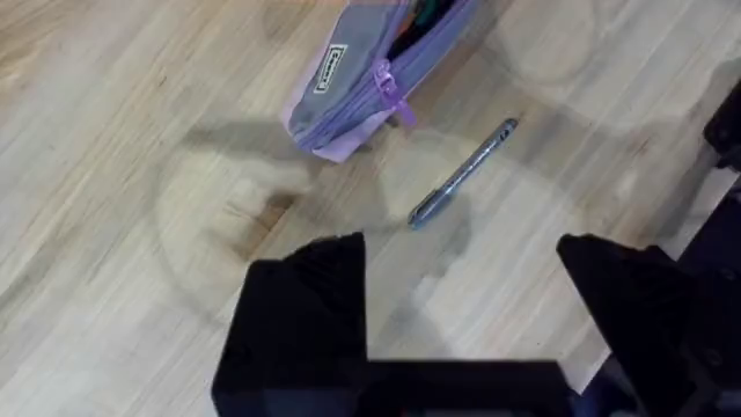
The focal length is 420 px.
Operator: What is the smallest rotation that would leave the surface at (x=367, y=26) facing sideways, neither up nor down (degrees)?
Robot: 30 degrees
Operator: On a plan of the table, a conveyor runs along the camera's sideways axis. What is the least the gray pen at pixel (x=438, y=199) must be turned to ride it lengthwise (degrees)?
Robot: 43 degrees
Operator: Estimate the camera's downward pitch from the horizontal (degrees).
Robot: 79 degrees
